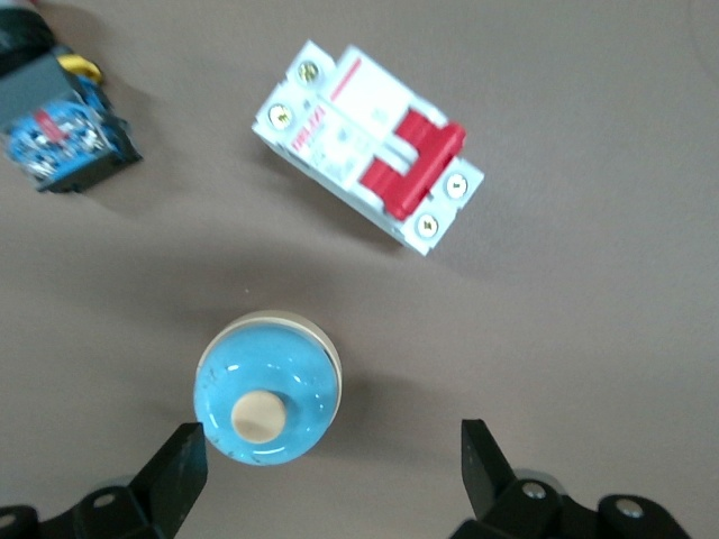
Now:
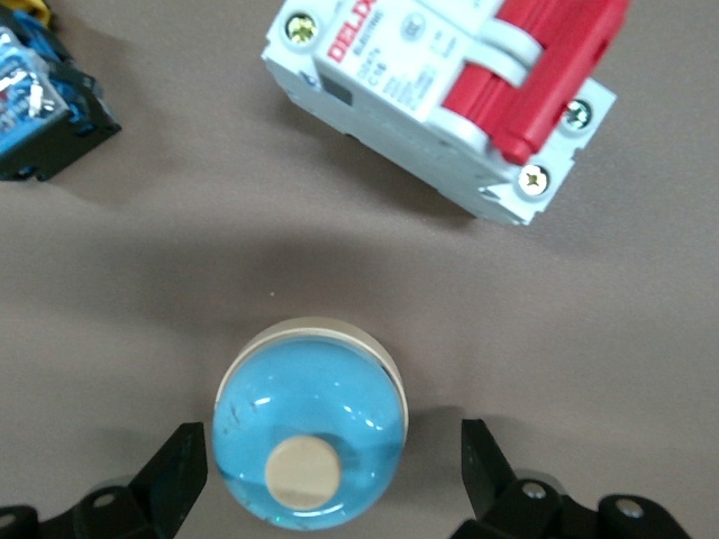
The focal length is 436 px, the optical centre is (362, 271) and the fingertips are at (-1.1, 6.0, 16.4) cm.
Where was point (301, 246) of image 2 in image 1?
[271, 256]
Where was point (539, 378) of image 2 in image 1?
[446, 368]
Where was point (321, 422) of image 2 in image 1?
[274, 383]
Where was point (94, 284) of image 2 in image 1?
[112, 276]
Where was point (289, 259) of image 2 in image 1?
[261, 266]
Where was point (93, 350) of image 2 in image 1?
[107, 327]
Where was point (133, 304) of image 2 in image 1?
[141, 293]
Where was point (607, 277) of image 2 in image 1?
[498, 296]
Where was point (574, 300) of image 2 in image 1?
[474, 311]
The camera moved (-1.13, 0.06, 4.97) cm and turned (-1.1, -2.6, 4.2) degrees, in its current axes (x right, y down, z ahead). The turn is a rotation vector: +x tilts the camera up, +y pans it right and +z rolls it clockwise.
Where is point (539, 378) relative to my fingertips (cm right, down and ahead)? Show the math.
In image 1: (446, 368)
Lens distortion: small
Without the rotation = (446, 368) rotated by (1.1, 2.6, -4.2) degrees = (473, 353)
Parallax in x = 473 − 539 = -66 px
Pixels from centre = 473 − 362 = 111 px
Depth = (focal length × move right − pixels from centre × move ahead) / parallax = (436 × (-1.13) − 111 × 4.97) / (-66) = (-492.68 − 551.67) / (-66) = -1044.35 / (-66) = 15.8 cm
Right of the camera = (x − centre x) × depth / focal length = (539 − 362) × 15.8 / 436 = 6.4 cm
Down from the camera = (y − centre y) × depth / focal length = (378 − 271) × 15.8 / 436 = 3.9 cm
From the fingertips = (right, down, depth) − fingertips = (6.4, 3.9, 15.8) − (-1.1, 6.0, 16.4) = (7.5, -2.1, -0.6) cm
Would the fingertips close on that exact spot? no
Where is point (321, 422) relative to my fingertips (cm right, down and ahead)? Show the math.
In image 1: (274, 383)
Lens distortion: small
Without the rotation = (274, 383) rotated by (1.1, 2.6, -4.2) degrees = (303, 379)
Parallax in y = 379 − 422 = -43 px
Pixels from centre = 379 − 271 = 108 px
Depth = (focal length × move down − pixels from centre × move ahead) / parallax = (436 × 0.06 − 108 × 4.97) / (-43) = (26.16 − 536.76) / (-43) = -510.6 / (-43) = 11.9 cm
Right of the camera = (x − centre x) × depth / focal length = (321 − 362) × 11.9 / 436 = -1.1 cm
Down from the camera = (y − centre y) × depth / focal length = (422 − 271) × 11.9 / 436 = 4.1 cm
From the fingertips = (right, down, depth) − fingertips = (-1.1, 4.1, 11.9) − (-1.1, 6.0, 16.4) = (0.0, -1.9, -4.5) cm
Would the fingertips close on that exact spot? no
